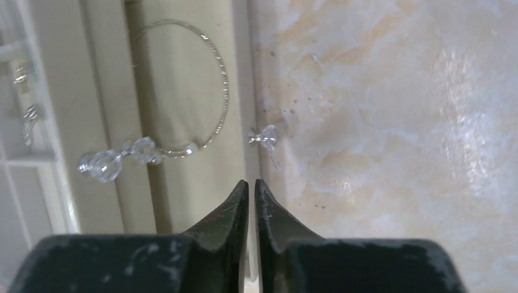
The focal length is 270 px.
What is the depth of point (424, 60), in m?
0.15
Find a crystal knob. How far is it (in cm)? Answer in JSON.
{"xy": [267, 137], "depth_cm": 20.0}
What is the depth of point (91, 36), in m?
0.17
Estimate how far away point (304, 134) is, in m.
0.19
